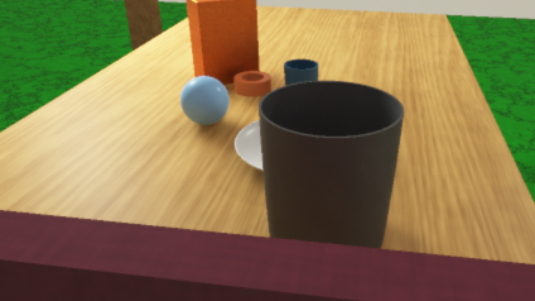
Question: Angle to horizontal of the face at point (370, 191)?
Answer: approx. 88°

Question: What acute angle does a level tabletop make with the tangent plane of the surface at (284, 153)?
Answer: approx. 89°

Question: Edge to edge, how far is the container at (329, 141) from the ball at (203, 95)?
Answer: approx. 0.172 meters

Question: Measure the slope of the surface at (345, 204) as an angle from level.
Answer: approx. 88°

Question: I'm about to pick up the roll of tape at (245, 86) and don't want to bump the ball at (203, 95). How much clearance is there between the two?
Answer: approx. 0.066 meters

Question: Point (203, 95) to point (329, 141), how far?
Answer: approx. 0.278 meters

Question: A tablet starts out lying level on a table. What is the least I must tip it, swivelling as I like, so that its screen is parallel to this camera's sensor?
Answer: approx. 62°

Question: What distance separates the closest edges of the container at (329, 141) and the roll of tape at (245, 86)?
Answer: approx. 0.258 meters

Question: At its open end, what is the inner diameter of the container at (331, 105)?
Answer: approx. 0.099 meters

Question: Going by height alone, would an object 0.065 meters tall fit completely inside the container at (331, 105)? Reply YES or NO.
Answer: YES

